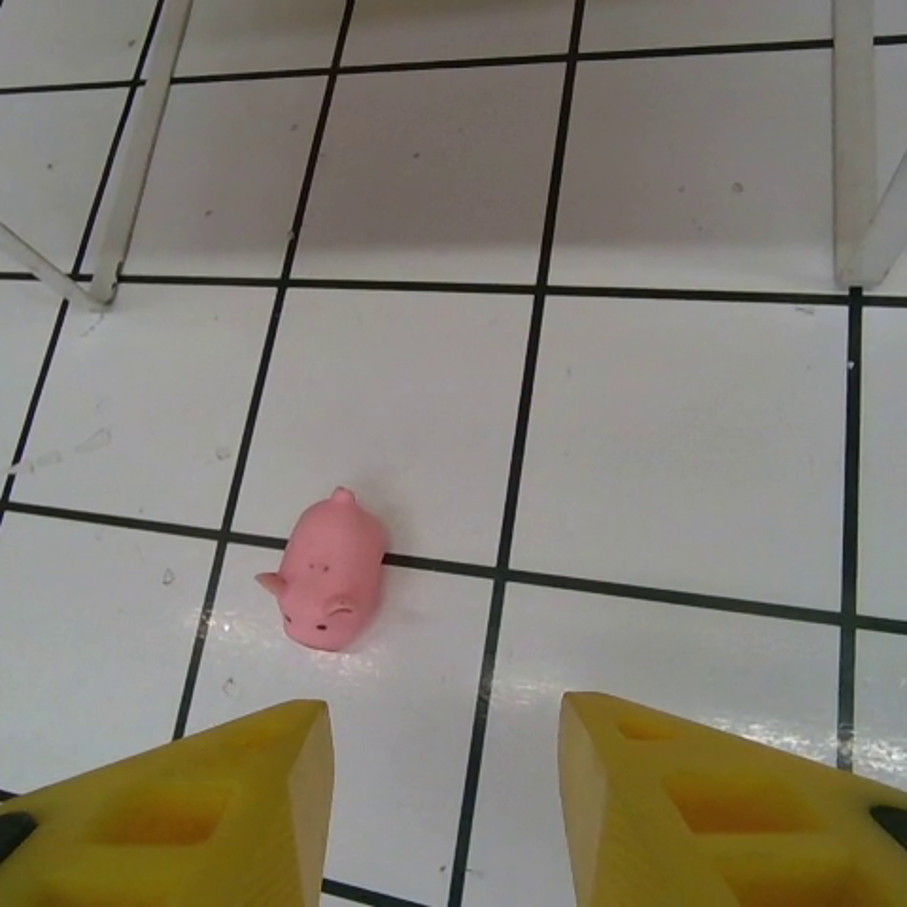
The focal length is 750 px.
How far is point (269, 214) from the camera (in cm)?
30.1
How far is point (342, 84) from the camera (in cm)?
31.0
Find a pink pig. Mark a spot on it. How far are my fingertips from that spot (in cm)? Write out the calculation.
Where the fingertips would meet: at (443, 736), depth ≈ 9.3 cm
Pink pig: at (324, 586), depth ≈ 22.4 cm
Ahead = object depth - fingertip depth = 22.4 - 9.3 = 13.1 cm
Right of the fingertips ≈ -3.3 cm
Down from the fingertips ≈ 0.3 cm
Total distance = sqrt(ahead^2 + right^2 + down^2) = sqrt(13.1^2 + (-3.3)^2 + 0.3^2) = 13.5 cm
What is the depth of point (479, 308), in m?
0.266
